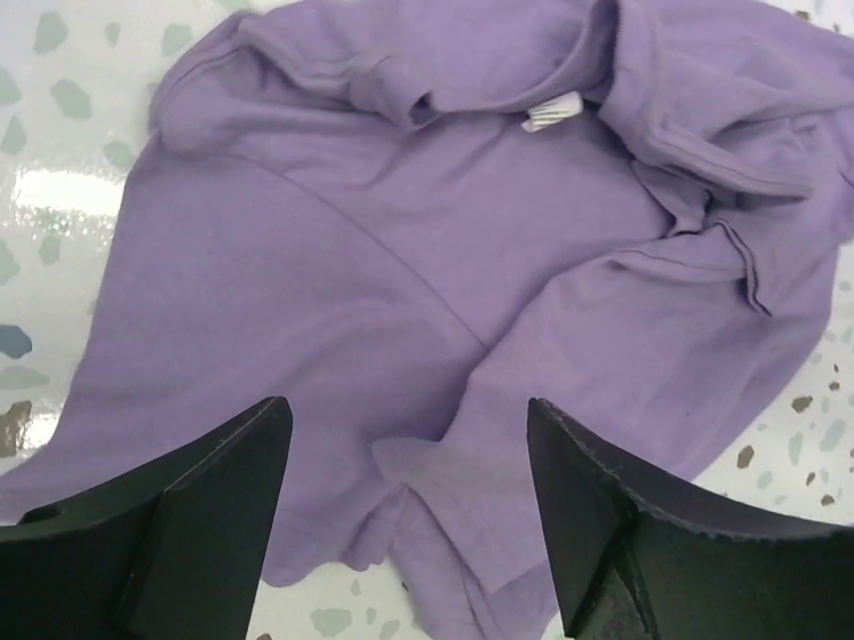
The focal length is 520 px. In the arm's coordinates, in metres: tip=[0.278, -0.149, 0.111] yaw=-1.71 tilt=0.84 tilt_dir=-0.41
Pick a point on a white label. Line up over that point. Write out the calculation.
White label: at (567, 106)
Spot straight below the gripper: (351, 367)
Offset right in the picture ≈ 0.095 m
Offset up in the picture ≈ 0.122 m
Picture right, in the arm's axes = (cos(yaw), sin(yaw)) = (cos(-1.71), sin(-1.71)) = (-0.139, -0.990)
Picture up, in the arm's axes = (-sin(yaw), cos(yaw)) = (0.990, -0.139)
Move = offset right × picture right + offset up × picture up = 0.095 × (-0.139, -0.990) + 0.122 × (0.990, -0.139) = (0.108, -0.111) m
New position = tip + move = (0.278, -0.149) + (0.108, -0.111) = (0.386, -0.260) m
Length of the move = √(0.108² + (-0.111)²) = 0.155 m
Already lined up (within 0.02 m)? 0.155 ≥ 0.02, so no
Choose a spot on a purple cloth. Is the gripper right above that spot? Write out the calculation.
Purple cloth: at (351, 240)
Spot straight below the gripper: (351, 367)
Offset right in the picture ≈ 0.000 m
Offset up in the picture ≈ 0.060 m
Picture right, in the arm's axes = (cos(yaw), sin(yaw)) = (cos(-1.71), sin(-1.71)) = (-0.139, -0.990)
Picture up, in the arm's axes = (-sin(yaw), cos(yaw)) = (0.990, -0.139)
Move = offset right × picture right + offset up × picture up = 0.000 × (-0.139, -0.990) + 0.060 × (0.990, -0.139) = (0.059, -0.008) m
New position = tip + move = (0.278, -0.149) + (0.059, -0.008) = (0.337, -0.157) m
Length of the move = √(0.059² + (-0.008)²) = 0.060 m
Lined up (within 0.02 m)? 0.060 ≥ 0.02, so no
